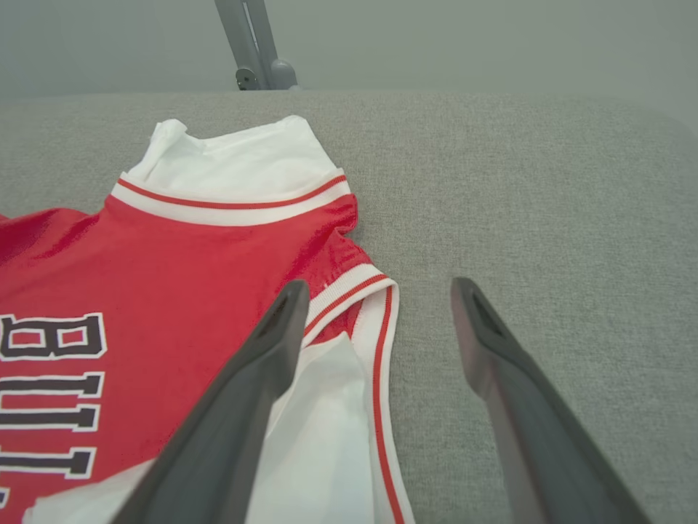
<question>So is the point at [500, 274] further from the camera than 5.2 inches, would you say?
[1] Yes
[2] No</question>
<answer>1</answer>
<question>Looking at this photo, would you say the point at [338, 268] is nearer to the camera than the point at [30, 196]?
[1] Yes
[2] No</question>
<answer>1</answer>
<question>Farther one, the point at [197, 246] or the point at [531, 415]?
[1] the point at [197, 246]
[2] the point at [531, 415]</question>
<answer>1</answer>
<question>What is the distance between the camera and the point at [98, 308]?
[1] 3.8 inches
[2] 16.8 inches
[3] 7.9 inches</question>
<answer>3</answer>
